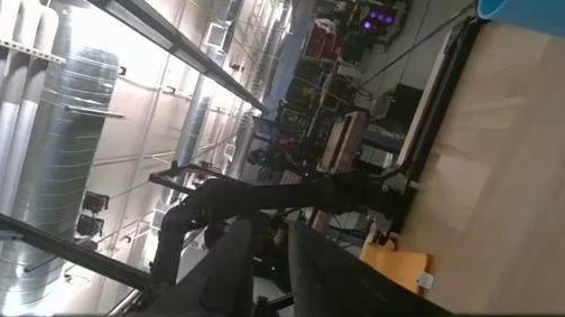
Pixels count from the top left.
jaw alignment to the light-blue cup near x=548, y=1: Right by 20.7 centimeters, up by 7.7 centimeters.
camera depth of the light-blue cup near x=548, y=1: 25.7 centimeters.
